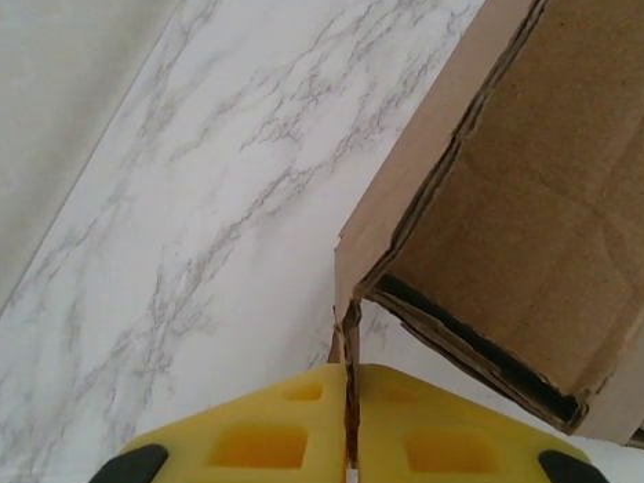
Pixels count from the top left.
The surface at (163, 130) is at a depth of 45.7cm.
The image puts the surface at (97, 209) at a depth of 47.9cm.
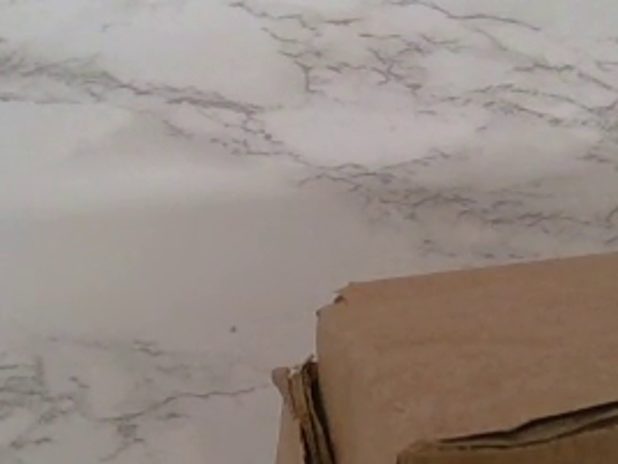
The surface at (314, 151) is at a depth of 32.8cm.
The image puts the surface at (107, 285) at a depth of 29.3cm.
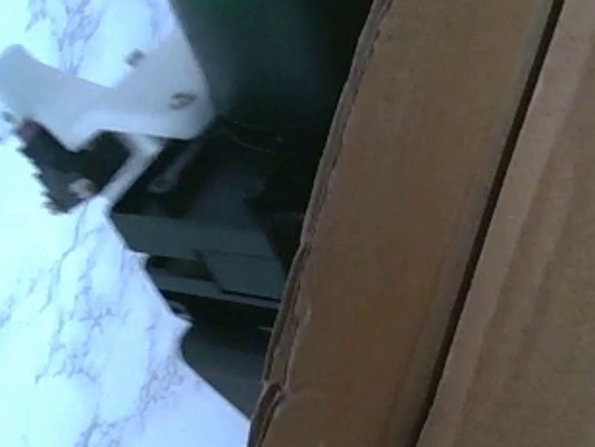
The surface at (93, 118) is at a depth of 18.5cm.
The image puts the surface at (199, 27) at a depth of 13.7cm.
